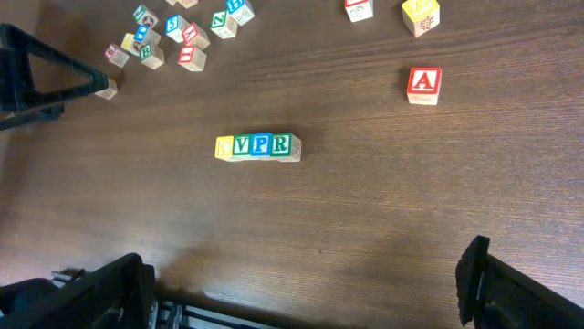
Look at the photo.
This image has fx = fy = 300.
[INFO] range to the yellow block near column 224, row 146 from gripper tips: 34.4cm.
